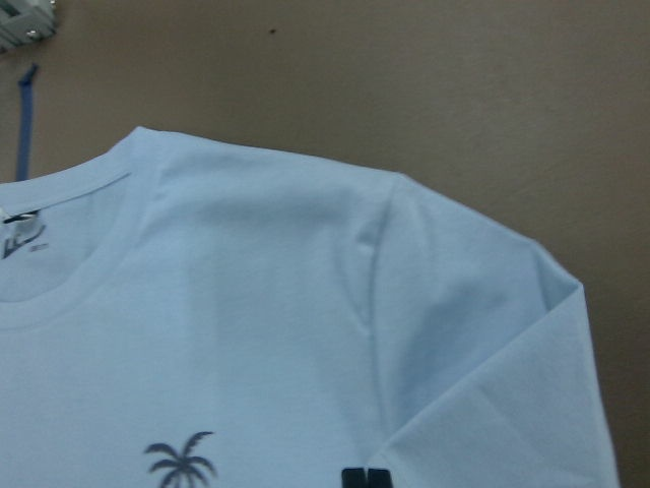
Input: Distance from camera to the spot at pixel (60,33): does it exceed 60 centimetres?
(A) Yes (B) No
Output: B
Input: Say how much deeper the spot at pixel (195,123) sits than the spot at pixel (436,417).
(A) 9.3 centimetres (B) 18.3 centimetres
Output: A
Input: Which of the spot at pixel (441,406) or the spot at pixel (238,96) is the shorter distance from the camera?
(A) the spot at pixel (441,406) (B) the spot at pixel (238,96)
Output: A
